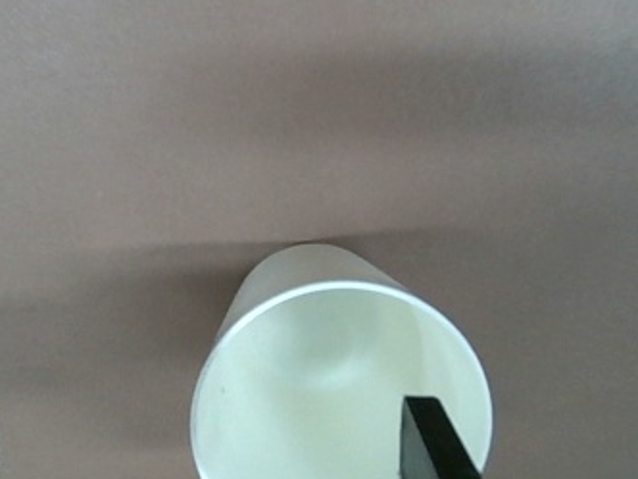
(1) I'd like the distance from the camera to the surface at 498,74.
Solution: 0.263 meters
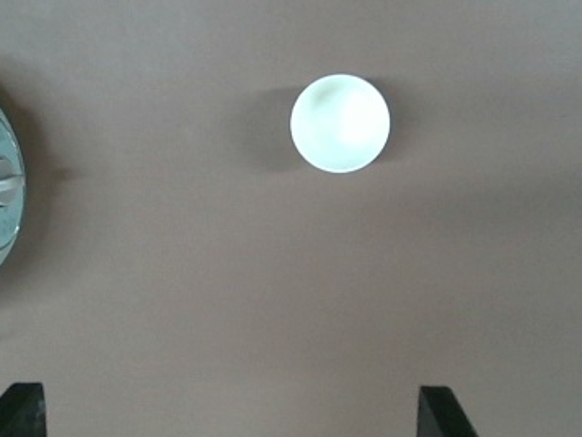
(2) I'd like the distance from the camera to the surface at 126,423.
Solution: 0.653 meters
